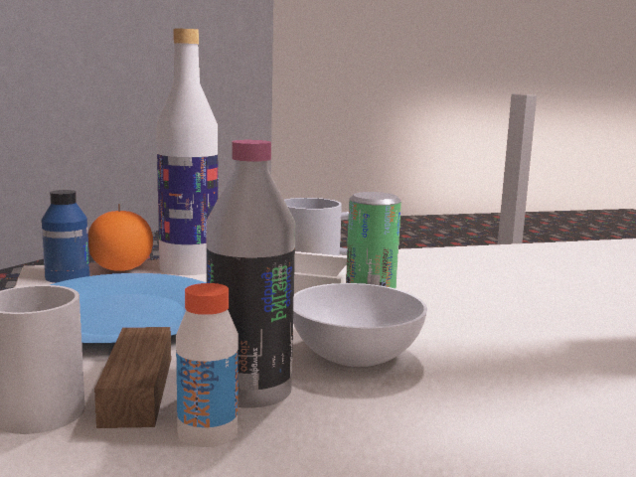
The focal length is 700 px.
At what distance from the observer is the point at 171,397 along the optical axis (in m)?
0.560

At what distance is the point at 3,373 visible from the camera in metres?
0.489

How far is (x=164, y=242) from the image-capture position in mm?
890

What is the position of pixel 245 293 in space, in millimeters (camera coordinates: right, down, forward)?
(-54, 41, 526)

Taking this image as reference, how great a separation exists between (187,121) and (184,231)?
0.135 meters

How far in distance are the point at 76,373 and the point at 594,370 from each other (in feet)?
1.465

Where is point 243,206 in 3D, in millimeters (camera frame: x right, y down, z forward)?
(-55, -24, 520)

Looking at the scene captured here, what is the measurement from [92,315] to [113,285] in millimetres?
85

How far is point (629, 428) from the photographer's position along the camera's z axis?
536mm

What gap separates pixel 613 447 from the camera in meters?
0.507

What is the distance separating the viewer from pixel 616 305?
825mm

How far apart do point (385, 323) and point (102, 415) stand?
0.951 ft

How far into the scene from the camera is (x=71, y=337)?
0.505 metres

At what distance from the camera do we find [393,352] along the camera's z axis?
609mm

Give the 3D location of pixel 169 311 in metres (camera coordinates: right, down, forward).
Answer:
(-0.158, 0.077, 0.745)

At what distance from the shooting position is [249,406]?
54.8cm

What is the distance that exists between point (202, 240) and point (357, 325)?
277 millimetres

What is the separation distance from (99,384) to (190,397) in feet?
0.249
